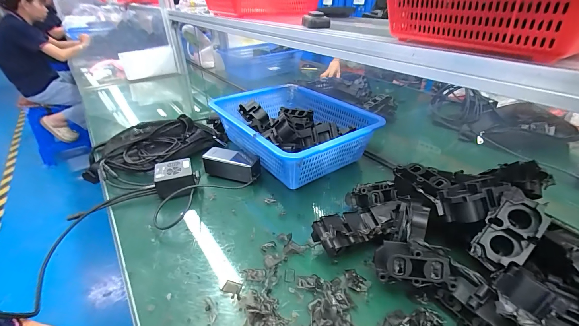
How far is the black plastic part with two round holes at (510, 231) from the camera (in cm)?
37.1
